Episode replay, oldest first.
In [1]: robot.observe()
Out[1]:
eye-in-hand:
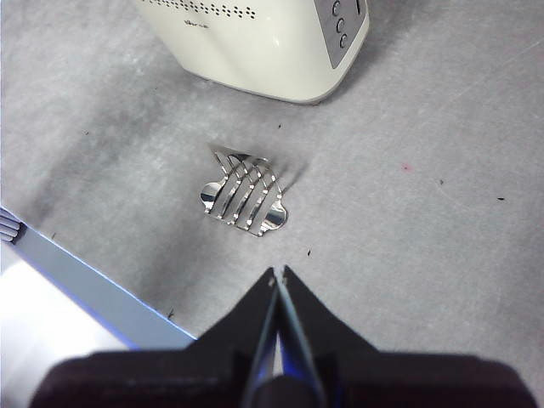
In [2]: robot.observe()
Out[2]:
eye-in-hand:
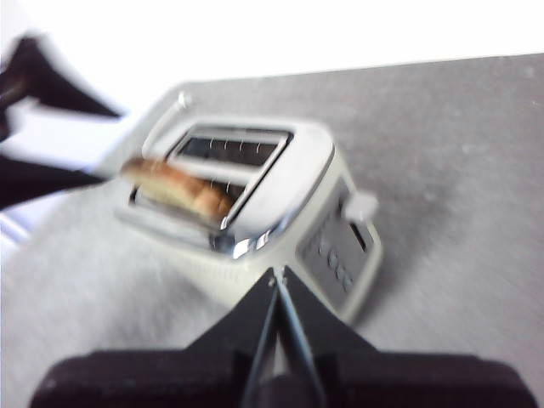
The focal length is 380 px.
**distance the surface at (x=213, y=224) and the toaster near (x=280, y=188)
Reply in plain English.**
About 6.3 centimetres.

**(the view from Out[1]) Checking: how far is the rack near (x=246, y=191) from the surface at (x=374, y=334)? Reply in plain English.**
Roughly 20.5 centimetres in a straight line.

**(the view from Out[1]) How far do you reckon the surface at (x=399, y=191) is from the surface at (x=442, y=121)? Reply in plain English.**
The distance is about 8.9 centimetres.

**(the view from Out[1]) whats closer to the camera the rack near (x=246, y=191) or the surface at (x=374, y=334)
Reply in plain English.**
The surface at (x=374, y=334).

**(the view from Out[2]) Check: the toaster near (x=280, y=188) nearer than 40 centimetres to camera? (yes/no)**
yes

